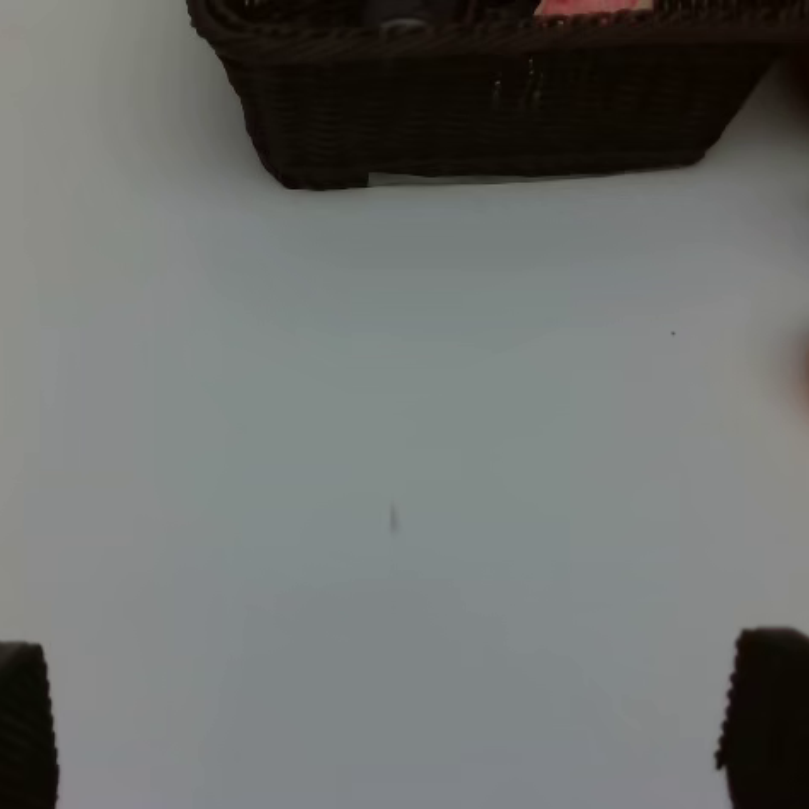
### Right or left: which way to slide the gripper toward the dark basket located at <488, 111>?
The dark basket located at <488, 111>? right.

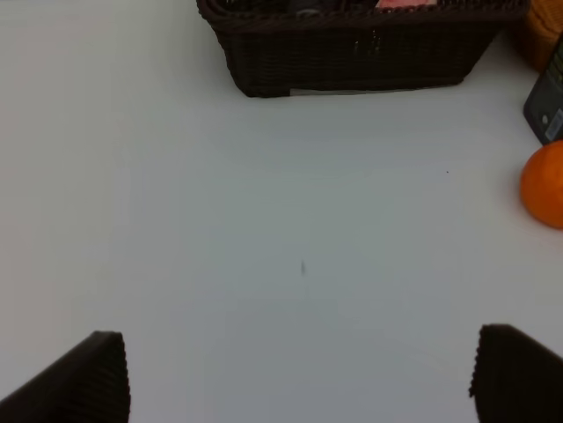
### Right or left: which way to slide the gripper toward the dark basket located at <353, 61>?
The dark basket located at <353, 61>? right.

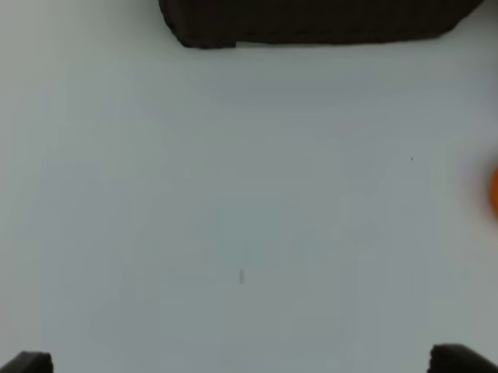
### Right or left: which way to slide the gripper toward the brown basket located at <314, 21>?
The brown basket located at <314, 21>? right.

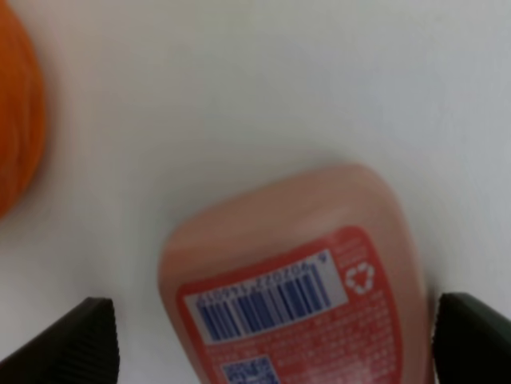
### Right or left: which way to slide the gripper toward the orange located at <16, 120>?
The orange located at <16, 120>? left.

